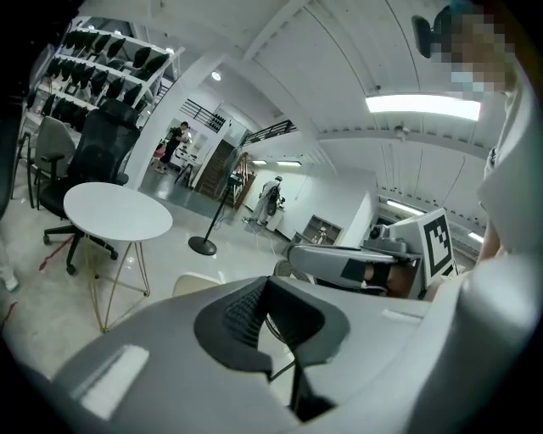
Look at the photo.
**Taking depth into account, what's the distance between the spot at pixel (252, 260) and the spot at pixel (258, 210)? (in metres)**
approx. 1.875 m

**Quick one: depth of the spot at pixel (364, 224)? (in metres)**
approx. 3.088 m

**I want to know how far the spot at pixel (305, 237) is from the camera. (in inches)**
approx. 116.4 in

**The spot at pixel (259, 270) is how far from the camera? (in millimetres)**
approx. 1902 mm

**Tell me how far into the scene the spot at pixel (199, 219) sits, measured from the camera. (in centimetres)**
approx. 192.4 cm

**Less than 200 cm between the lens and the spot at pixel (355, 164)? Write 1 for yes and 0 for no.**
0

